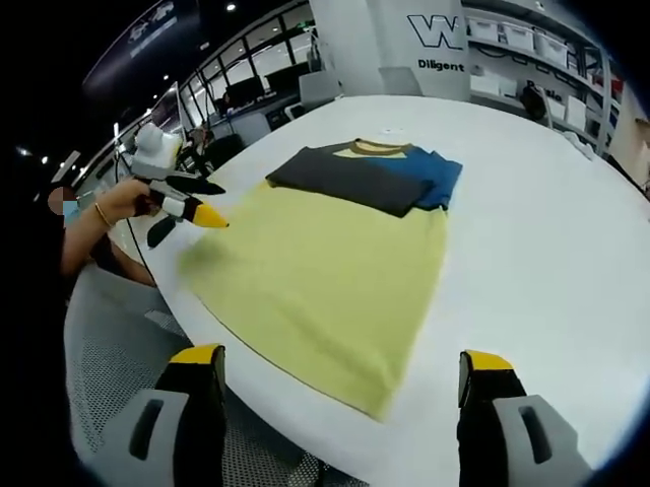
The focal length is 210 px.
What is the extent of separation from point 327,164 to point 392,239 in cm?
22.7

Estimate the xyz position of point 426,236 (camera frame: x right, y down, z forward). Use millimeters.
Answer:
(103, -20, 234)

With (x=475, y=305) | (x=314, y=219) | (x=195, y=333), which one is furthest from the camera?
(x=314, y=219)

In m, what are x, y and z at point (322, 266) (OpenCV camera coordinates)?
(-0.016, 0.014, 0.238)

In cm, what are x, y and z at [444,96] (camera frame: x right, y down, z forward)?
(122.8, -180.9, 173.0)

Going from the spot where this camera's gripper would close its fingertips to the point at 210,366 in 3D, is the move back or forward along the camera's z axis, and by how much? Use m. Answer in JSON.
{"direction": "back", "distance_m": 0.053}

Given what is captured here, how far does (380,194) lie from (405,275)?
0.451 ft

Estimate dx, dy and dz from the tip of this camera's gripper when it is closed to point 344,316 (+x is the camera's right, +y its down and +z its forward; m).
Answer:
(-0.004, 0.003, 0.067)

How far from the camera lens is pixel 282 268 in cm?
24.9

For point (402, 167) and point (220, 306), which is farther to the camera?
point (402, 167)

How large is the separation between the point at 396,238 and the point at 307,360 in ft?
0.534

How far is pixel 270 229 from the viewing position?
0.988 ft

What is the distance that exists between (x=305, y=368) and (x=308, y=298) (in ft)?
0.238

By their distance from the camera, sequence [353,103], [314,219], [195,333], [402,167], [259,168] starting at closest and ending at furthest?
[195,333] → [314,219] → [402,167] → [259,168] → [353,103]

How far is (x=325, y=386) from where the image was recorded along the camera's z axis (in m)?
0.155

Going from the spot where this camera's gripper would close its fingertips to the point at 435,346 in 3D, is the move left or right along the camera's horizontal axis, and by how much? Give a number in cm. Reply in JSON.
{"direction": "right", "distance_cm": 7.2}

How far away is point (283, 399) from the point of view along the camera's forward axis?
15.2 centimetres

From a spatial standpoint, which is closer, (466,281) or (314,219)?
(466,281)

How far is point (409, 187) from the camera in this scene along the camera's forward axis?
291 mm

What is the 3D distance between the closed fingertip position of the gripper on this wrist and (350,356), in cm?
5.2

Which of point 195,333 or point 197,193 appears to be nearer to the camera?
point 195,333

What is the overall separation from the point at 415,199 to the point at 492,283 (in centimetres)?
15.0

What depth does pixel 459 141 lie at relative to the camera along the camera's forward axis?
0.385m

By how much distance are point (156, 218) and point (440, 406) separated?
2.606 feet

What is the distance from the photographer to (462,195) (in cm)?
26.8

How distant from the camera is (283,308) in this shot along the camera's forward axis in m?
0.213

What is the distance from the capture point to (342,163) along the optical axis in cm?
37.4
